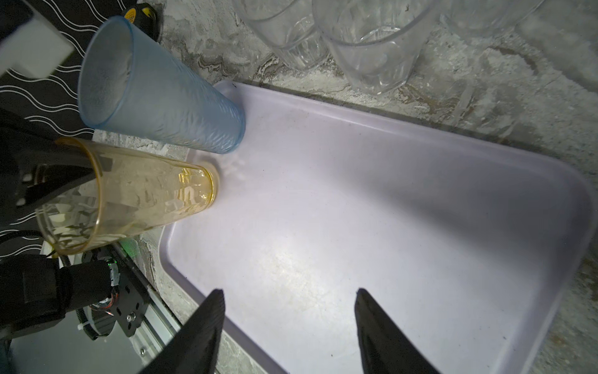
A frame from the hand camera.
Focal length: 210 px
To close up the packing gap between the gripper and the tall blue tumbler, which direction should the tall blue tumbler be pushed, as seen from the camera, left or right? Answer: right
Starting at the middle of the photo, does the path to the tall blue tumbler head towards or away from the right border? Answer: away from
